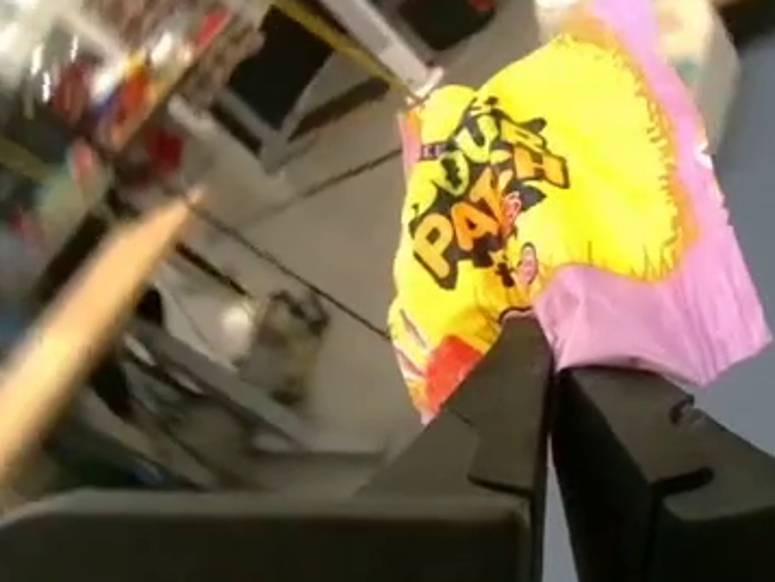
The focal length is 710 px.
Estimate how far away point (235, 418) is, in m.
2.781
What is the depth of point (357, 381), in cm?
252.7
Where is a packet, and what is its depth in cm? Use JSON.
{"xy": [563, 213], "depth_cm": 10.5}
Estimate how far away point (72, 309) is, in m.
1.994
